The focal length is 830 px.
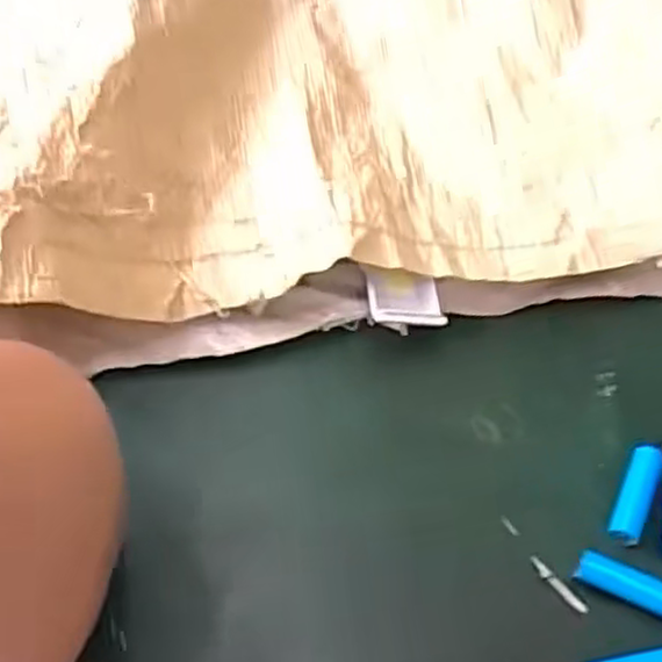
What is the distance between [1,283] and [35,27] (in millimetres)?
171

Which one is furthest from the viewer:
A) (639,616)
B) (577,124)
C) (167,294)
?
(577,124)

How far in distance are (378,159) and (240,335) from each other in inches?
4.97

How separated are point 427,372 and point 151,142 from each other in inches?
7.62

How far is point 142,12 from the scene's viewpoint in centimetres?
46.0

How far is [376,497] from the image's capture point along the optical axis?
0.41 metres

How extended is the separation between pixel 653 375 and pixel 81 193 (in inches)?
12.46

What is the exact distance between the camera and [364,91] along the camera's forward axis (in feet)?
1.68

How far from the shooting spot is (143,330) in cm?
43.1

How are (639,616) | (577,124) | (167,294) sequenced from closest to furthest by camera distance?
(639,616)
(167,294)
(577,124)

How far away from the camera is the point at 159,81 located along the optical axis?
462mm

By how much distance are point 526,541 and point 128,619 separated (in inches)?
7.29

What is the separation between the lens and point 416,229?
0.45 meters

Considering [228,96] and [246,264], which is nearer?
[246,264]

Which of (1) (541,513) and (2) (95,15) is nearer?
(1) (541,513)

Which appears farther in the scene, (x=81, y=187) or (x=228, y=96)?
(x=228, y=96)

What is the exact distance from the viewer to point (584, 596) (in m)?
0.39

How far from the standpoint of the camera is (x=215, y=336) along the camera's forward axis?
436 millimetres

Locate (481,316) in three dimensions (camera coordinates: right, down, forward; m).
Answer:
(0.085, -0.009, 0.467)

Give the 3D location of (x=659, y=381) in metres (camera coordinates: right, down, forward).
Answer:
(0.179, 0.027, 0.450)

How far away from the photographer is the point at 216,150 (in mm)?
470

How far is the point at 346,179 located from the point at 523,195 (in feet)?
0.34

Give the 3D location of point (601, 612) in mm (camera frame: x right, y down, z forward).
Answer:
(124, 127, 386)
